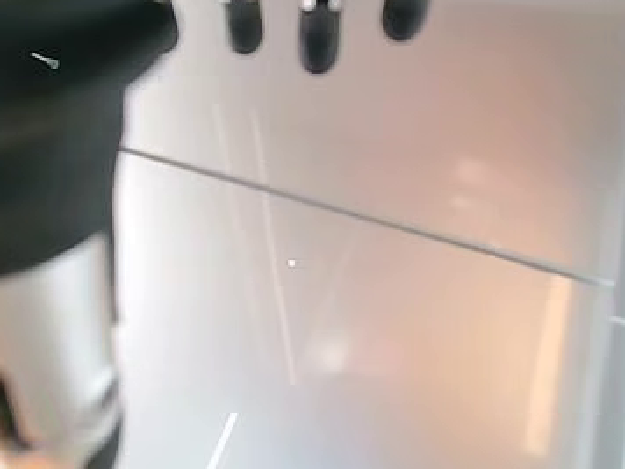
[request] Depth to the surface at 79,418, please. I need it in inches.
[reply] 3.3 in
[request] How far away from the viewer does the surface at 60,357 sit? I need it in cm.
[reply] 7.8 cm
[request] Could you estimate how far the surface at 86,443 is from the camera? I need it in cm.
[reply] 8.7 cm
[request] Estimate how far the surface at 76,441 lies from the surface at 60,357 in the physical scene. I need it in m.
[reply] 0.016 m
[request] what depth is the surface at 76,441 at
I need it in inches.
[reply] 3.4 in
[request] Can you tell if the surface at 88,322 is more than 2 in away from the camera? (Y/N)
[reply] Y
